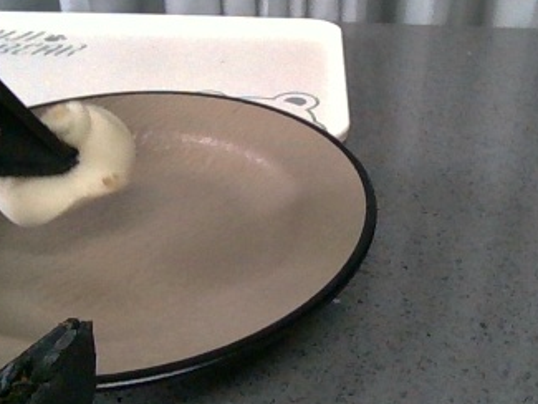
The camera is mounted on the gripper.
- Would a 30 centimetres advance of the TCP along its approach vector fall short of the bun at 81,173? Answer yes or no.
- no
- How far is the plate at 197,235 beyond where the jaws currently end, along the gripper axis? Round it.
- 19 centimetres
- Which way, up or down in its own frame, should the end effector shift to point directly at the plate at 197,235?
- down
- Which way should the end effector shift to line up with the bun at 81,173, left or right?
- left
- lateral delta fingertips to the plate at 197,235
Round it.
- 6 centimetres left
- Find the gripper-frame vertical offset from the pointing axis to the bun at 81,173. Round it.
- 6 centimetres down
